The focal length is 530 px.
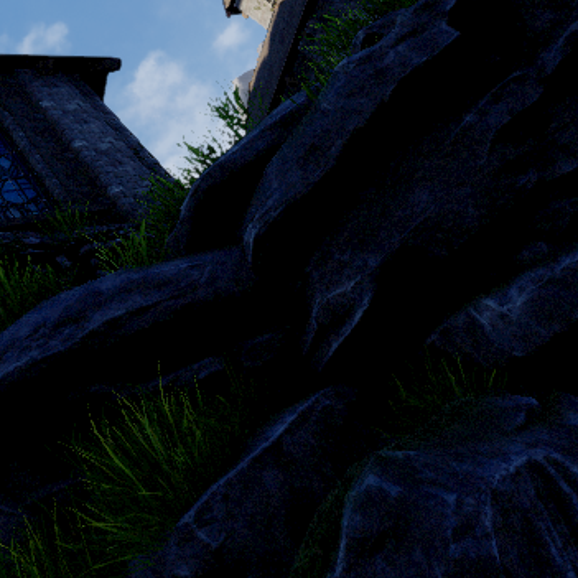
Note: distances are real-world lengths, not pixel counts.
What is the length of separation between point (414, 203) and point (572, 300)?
4.38 feet

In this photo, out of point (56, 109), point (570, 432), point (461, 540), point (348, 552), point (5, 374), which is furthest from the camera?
point (56, 109)

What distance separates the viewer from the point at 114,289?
15.4ft

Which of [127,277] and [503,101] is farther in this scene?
[127,277]

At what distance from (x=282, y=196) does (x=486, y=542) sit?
296 cm

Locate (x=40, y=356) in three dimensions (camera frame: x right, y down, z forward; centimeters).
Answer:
(-206, 52, 448)

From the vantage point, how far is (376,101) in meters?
4.12

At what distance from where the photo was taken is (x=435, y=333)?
4.74 metres

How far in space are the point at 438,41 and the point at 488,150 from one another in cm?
98

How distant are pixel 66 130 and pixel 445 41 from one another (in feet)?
26.9

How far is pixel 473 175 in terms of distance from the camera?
4.15 m

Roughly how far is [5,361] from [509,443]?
153 inches

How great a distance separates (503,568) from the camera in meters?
2.16

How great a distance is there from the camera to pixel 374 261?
423 centimetres

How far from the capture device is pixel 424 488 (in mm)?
2448

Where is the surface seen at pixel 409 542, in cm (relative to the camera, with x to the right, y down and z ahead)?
(50, 104, 238)

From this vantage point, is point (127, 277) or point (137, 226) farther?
point (137, 226)

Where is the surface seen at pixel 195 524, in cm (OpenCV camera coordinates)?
(-57, 139, 341)

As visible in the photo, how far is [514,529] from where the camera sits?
231 cm

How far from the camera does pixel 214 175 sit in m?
5.25

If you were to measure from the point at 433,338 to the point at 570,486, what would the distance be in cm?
228

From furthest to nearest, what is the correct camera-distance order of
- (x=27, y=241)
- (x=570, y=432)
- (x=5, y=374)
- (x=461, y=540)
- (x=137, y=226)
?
(x=137, y=226) > (x=27, y=241) > (x=5, y=374) > (x=570, y=432) > (x=461, y=540)

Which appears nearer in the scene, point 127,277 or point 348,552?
point 348,552
